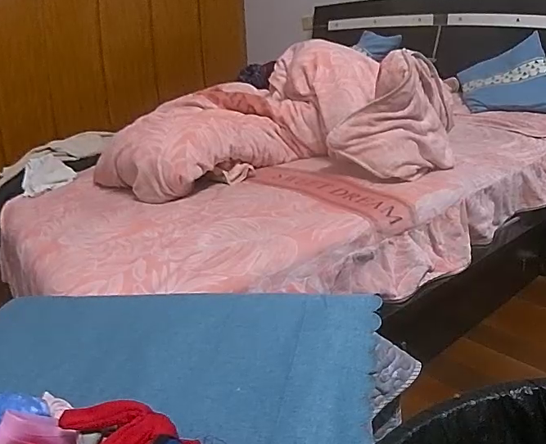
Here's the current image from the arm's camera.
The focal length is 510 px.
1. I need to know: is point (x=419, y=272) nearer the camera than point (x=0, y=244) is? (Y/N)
Y
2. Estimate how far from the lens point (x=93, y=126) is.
330.0 centimeters
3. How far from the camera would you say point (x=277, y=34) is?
354.4 centimeters
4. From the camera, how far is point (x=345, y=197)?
116.7 centimeters
